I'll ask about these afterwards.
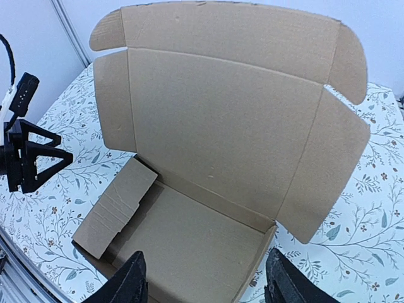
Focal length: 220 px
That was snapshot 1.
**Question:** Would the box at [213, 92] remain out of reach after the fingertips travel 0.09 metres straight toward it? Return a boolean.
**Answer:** True

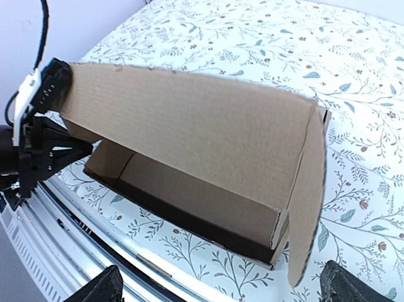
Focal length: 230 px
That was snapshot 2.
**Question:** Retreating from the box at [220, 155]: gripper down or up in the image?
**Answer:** down

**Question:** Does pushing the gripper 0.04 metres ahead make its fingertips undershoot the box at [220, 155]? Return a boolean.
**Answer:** True

